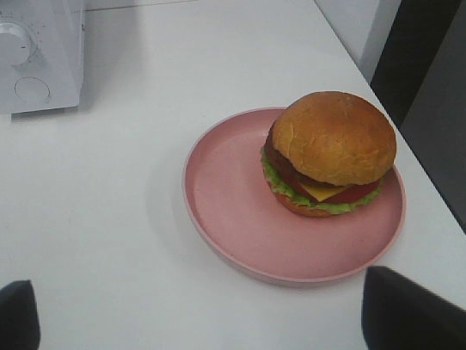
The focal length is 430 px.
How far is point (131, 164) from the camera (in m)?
0.466
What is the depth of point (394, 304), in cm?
10.4
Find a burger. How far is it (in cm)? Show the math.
Pixel: (330, 151)
Edge pixels: (298, 213), (355, 96)
Size in the image = √((355 − 298)² + (213 − 96)²) = 130 px
Real size ≈ 11.4 cm
Depth = focal length × real size ÷ size in the image = 430 × 11.4 ÷ 130 = 37.7 cm
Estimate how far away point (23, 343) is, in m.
0.109
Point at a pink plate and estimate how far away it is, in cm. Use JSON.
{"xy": [240, 207], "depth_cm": 42.0}
